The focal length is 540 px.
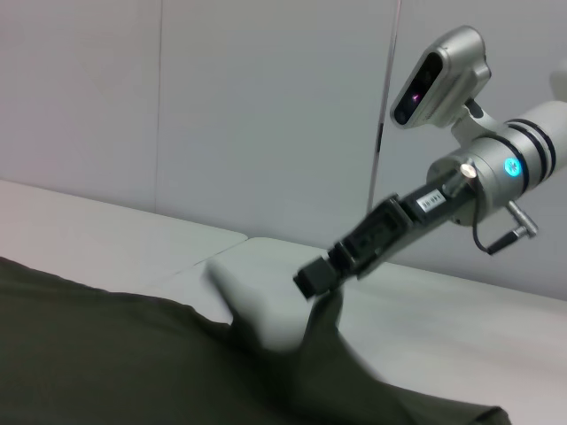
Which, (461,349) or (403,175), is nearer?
(461,349)

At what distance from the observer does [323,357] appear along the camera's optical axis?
0.48 meters

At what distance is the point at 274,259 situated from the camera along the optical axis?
770 millimetres

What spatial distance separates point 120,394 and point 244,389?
94 mm

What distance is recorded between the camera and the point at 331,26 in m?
0.78

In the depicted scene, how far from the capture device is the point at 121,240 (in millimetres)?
789

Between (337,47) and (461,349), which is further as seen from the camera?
(337,47)

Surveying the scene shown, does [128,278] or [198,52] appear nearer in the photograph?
[128,278]

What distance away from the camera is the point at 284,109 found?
0.83 metres

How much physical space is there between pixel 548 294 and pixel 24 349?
64.9 cm

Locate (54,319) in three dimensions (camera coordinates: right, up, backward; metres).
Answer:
(-0.213, -0.099, -0.521)

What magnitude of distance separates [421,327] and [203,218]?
1.500ft

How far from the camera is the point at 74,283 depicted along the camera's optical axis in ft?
1.98

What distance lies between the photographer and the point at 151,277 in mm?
657

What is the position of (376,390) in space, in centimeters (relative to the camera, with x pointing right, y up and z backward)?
(8.0, -14.1, -43.8)

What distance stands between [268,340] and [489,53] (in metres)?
0.48

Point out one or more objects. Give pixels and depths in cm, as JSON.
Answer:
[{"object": "shirt", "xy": [328, 336], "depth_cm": 53.1}, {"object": "pale wall", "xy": [266, 106], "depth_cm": 84.6}]

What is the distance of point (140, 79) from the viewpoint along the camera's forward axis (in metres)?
0.92
